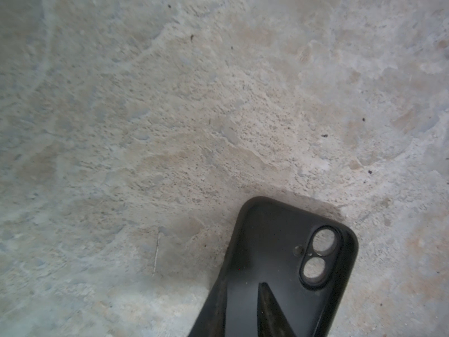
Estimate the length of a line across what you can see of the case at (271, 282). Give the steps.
Physical size ≈ 7.9 cm
Edge pixels: (222, 264), (338, 307)
Apparent size = sqrt((338 - 222)^2 + (307 - 264)^2) = 124 px
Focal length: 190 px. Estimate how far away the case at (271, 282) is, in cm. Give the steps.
Distance from the camera = focal length * physical size / apparent size = 190 * 7.9 / 124 = 12.1 cm
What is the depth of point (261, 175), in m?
0.11
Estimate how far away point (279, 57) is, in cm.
10.6
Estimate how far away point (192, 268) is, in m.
0.11
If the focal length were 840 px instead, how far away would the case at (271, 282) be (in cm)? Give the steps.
Distance from the camera = focal length * physical size / apparent size = 840 * 7.9 / 124 = 53.5 cm
